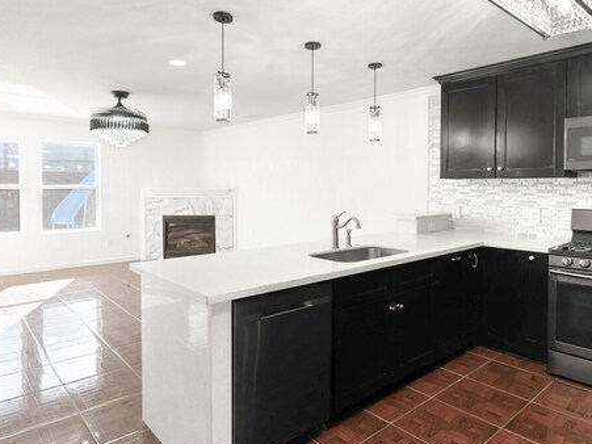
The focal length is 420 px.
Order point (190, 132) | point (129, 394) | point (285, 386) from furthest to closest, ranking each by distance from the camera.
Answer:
point (190, 132), point (129, 394), point (285, 386)

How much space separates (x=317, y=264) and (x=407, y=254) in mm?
681

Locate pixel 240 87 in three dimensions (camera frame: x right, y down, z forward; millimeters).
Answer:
(-557, -1366, 4215)

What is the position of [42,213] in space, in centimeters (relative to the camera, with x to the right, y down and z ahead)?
(-379, -14, 633)

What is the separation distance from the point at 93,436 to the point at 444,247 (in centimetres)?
239

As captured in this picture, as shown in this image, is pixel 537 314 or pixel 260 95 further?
pixel 260 95

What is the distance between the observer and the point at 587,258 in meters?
2.68

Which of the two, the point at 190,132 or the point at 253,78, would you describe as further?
the point at 190,132

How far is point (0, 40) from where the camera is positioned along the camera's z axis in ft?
9.50

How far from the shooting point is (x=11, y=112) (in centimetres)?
581

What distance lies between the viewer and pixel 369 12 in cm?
239

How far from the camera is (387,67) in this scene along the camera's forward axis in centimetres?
350

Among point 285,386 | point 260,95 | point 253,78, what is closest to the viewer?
point 285,386

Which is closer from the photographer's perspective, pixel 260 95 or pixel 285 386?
pixel 285 386

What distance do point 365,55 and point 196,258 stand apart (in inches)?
78.6

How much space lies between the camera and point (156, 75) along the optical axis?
383cm

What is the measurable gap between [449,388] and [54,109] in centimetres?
564

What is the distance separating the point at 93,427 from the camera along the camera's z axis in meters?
2.33

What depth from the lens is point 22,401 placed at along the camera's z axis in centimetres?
262

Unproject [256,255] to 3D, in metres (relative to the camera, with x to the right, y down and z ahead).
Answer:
(-0.24, 0.20, 2.59)

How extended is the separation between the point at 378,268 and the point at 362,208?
8.66 feet

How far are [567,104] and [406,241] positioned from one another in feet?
5.02

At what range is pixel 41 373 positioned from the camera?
299cm
